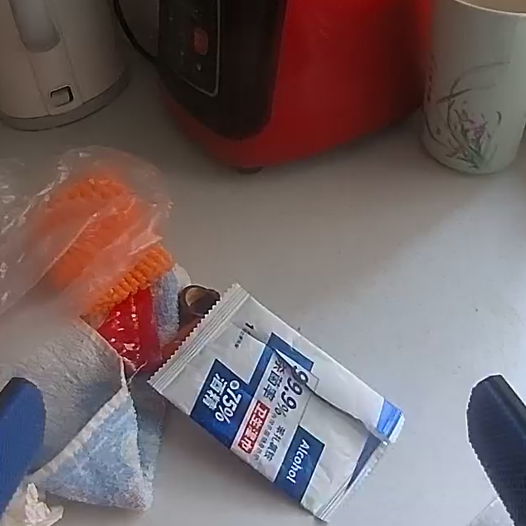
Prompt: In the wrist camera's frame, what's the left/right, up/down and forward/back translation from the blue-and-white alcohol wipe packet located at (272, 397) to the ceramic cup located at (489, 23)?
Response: 137mm to the right, then 211mm up, then 36mm forward.

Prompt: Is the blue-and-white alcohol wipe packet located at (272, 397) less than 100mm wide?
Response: Yes.

